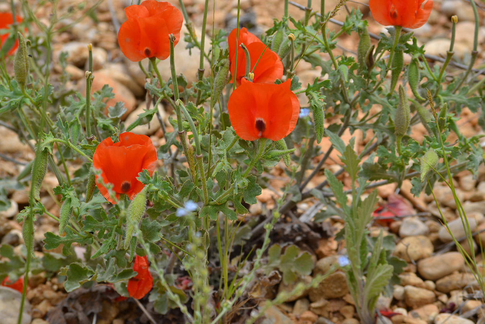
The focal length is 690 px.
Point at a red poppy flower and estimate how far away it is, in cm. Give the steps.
Location: (124, 163)
Opposite edges: (101, 194), (145, 135)
Size in pixels = √((145 − 101)² + (194 − 135)²) = 74 px
Real size ≈ 4.5 cm
Depth = focal length × real size / size in pixels = 690 × 4.5 / 74 = 42.0 cm
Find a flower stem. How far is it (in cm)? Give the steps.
Location: (246, 172)
Opposite edges: (217, 204), (266, 139)
Size in pixels = √((266 − 217)² + (204 − 139)²) = 81 px
Real size ≈ 5.0 cm
Depth = focal length × real size / size in pixels = 690 × 5.0 / 81 = 42.6 cm
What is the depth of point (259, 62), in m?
0.46
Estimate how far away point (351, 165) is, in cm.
55.7
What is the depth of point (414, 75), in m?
0.53
